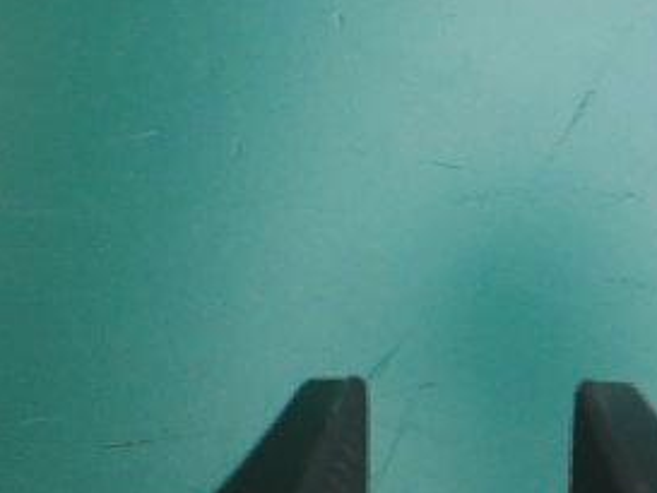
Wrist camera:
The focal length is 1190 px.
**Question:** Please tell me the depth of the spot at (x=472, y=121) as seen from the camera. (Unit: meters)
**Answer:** 0.30 m

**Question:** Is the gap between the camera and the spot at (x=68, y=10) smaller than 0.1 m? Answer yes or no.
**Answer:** no

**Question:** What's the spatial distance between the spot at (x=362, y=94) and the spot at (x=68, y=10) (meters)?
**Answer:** 0.08 m

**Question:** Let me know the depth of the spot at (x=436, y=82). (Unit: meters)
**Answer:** 0.30 m

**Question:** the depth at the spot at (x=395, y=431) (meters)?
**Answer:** 0.31 m

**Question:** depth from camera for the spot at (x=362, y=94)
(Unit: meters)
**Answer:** 0.30 m

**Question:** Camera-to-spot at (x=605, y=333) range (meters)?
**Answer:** 0.30 m

